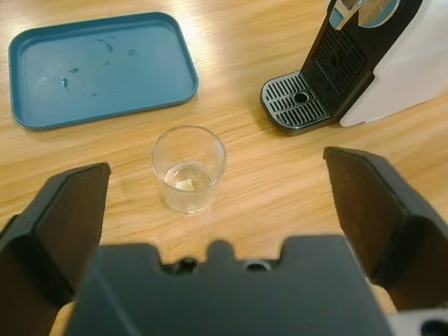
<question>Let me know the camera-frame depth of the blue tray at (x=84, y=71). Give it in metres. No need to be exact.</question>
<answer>roughly 0.39 m</answer>
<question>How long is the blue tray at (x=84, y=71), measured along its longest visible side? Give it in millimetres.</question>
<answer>roughly 243 mm</answer>
